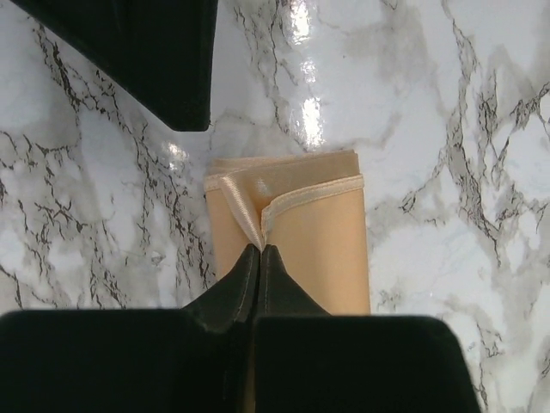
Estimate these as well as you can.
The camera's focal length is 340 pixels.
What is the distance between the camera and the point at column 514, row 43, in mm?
213 mm

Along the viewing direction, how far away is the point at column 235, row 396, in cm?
6.6 cm

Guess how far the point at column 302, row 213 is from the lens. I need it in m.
0.157 m

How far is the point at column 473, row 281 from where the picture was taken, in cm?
22.0 cm

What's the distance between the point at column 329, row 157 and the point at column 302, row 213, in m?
0.036 m

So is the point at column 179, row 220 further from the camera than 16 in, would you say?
no

